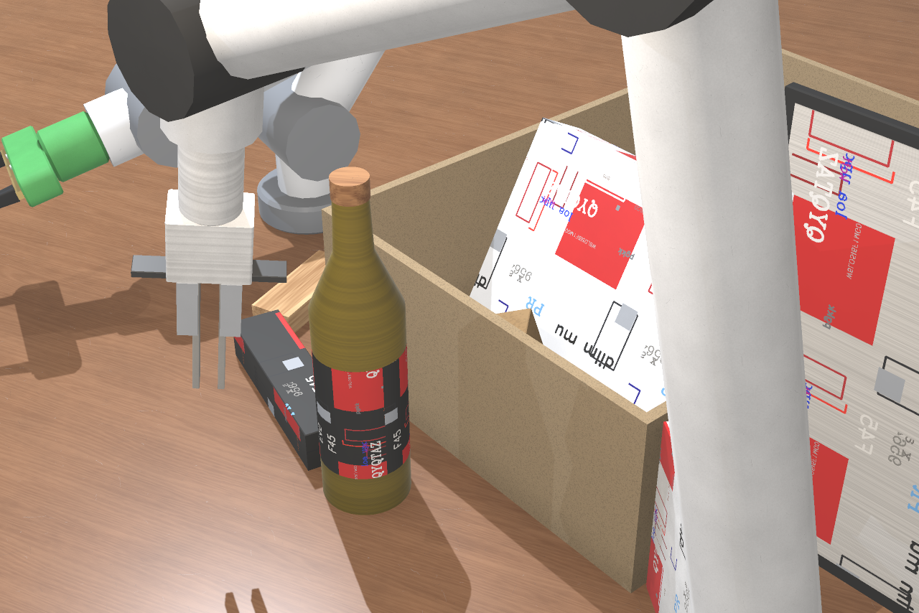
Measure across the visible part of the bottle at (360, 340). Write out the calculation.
True size ≈ 7.4 cm
Endpoints: (310, 342), (405, 339)
Size in pixels = √((405 - 310)² + (342 - 339)²) = 95 px
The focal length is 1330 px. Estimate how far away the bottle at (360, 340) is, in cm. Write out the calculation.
Depth = focal length × true size / size in pixels = 1330 × 7.4 / 95 = 103.6 cm
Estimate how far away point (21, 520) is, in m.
1.106
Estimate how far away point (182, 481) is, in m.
1.146
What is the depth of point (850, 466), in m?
0.892
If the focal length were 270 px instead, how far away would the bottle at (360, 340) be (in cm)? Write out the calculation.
Depth = focal length × true size / size in pixels = 270 × 7.4 / 95 = 21.0 cm
